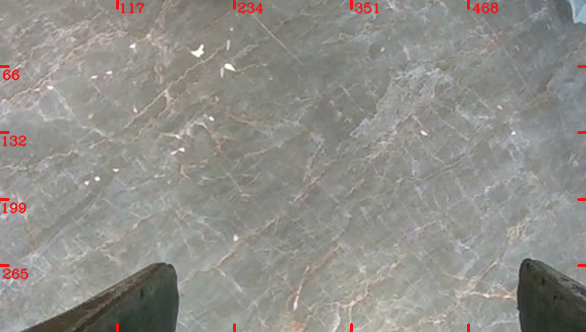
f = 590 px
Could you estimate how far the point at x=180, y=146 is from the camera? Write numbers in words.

Forty-three centimetres

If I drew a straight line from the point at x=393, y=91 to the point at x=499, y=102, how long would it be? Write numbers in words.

Nine centimetres

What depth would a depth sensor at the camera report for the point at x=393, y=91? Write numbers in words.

Forty-seven centimetres

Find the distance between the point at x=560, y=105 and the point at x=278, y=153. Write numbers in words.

Twenty-five centimetres

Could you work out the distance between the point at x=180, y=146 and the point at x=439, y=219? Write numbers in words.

Twenty centimetres

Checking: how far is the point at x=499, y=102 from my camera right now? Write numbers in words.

Forty-eight centimetres

